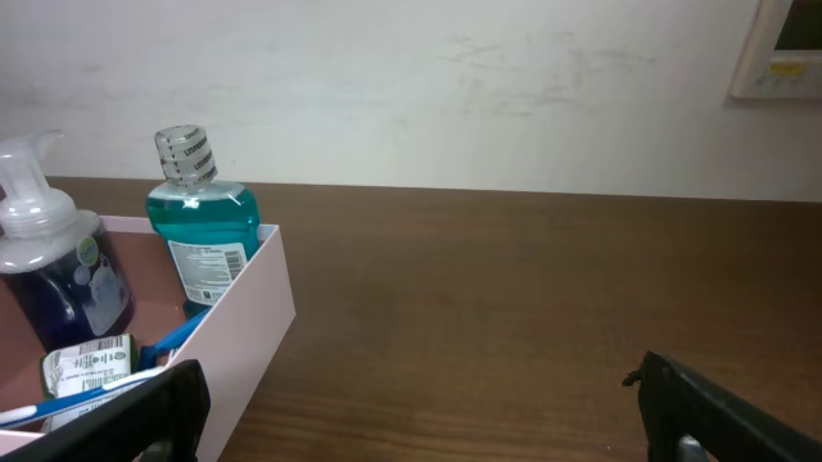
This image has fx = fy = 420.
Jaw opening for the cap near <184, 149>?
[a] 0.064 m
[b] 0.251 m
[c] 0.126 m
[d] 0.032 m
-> d
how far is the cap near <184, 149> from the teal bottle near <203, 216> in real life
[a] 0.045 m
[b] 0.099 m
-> a
